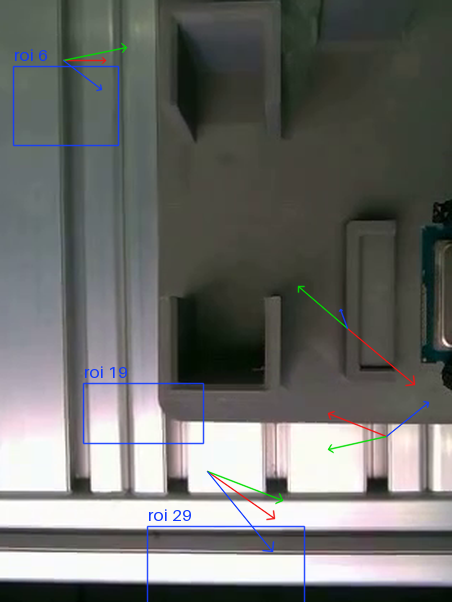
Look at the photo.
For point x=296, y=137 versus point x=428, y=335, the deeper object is point x=296, y=137.
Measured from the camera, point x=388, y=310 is 20.3 centimeters away.
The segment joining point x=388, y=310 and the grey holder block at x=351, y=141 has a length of 6.6 centimeters.
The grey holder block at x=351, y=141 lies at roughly 21.5 centimeters from the camera.
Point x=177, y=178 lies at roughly 22.1 centimeters from the camera.
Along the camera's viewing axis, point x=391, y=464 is 21.8 centimeters out.
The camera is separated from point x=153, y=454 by 22.7 centimeters.
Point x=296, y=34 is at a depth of 21.8 centimeters.
